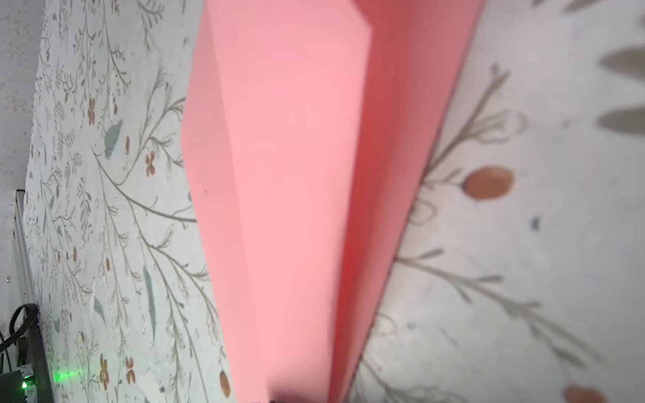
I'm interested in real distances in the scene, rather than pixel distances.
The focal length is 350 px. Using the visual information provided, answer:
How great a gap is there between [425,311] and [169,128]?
0.411ft

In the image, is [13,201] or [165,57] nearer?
[165,57]

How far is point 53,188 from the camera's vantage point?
295 millimetres

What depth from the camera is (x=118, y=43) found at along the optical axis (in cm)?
19.1

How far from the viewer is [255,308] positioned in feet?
0.327

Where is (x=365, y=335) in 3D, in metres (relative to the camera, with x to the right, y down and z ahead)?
(0.009, 0.029, 0.078)

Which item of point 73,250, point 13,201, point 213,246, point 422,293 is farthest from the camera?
point 13,201

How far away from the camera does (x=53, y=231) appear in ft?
0.958

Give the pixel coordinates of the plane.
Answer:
(282, 168)

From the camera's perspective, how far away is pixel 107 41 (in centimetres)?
20.5

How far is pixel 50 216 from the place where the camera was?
0.989 ft

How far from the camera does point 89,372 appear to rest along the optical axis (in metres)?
0.209

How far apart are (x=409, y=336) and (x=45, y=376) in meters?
0.387

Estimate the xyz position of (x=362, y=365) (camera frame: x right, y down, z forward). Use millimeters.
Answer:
(9, 35, 79)

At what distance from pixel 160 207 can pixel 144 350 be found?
2.68 inches

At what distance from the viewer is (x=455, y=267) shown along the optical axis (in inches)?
2.69

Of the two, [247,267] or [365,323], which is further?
[247,267]

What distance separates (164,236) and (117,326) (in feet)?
0.255
